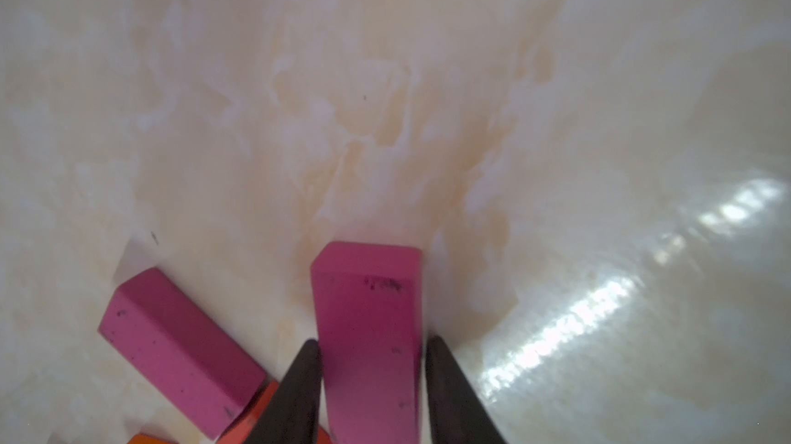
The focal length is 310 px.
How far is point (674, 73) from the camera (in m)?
0.063
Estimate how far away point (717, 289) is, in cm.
7.1
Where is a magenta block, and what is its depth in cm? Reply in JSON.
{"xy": [156, 328], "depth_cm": 10.9}
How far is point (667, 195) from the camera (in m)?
0.069
